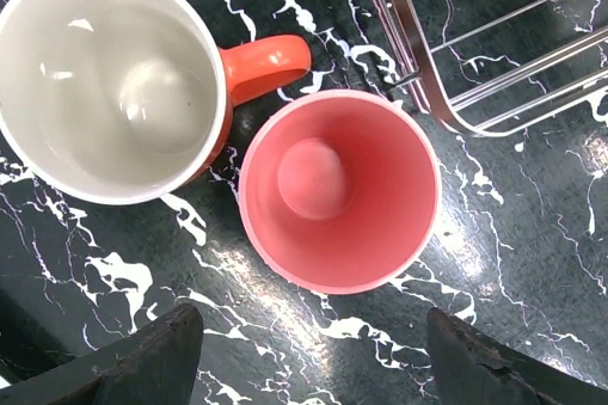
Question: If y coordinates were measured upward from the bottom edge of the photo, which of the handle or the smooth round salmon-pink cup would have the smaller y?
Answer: the smooth round salmon-pink cup

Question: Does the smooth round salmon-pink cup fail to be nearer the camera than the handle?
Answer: yes

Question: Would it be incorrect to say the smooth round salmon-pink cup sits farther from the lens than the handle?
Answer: no

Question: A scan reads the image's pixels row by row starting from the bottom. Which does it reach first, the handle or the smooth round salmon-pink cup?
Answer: the smooth round salmon-pink cup

